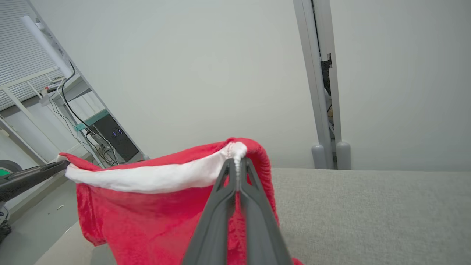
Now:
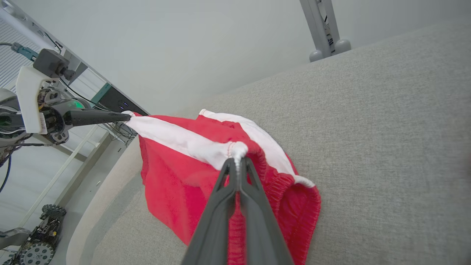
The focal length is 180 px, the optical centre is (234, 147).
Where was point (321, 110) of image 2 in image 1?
[335, 248]
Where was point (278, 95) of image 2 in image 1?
[288, 203]
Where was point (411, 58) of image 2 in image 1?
[422, 215]
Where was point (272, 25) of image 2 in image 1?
[283, 114]
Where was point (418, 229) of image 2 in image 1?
out of view
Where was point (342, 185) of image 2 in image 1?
out of view
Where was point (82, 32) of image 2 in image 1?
[103, 68]
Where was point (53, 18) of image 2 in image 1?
[79, 48]
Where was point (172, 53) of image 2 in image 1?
[184, 109]
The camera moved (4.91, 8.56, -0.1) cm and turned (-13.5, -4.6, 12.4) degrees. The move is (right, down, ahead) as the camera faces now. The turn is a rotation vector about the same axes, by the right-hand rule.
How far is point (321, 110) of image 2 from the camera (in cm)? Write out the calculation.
In image 1: (335, 248)
Lens distortion: small
With the camera's turn undone = (335, 248) rotated by (13.5, 4.6, -12.4) degrees = (360, 178)
Disparity in y = 178 - 110 = 68 px
Pixels from centre = 178 - 147 = 31 px
Depth = (focal length * move down - pixels from centre * move ahead) / disparity = (180 * 8.56 - 31 * (-0.1)) / 68 = (1540.8 - (-3.1)) / 68 = 1543.9 / 68 = 22.7 cm
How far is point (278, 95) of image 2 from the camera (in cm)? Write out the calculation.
In image 1: (288, 203)
Lens distortion: small
With the camera's turn undone = (288, 203) rotated by (13.5, 4.6, -12.4) degrees = (308, 146)
Disparity in y = 146 - 95 = 51 px
Pixels from centre = 146 - 147 = -1 px
Depth = (focal length * move down - pixels from centre * move ahead) / disparity = (180 * 8.56 - (-1) * (-0.1)) / 51 = (1540.8 - 0.1) / 51 = 1540.7 / 51 = 30.2 cm
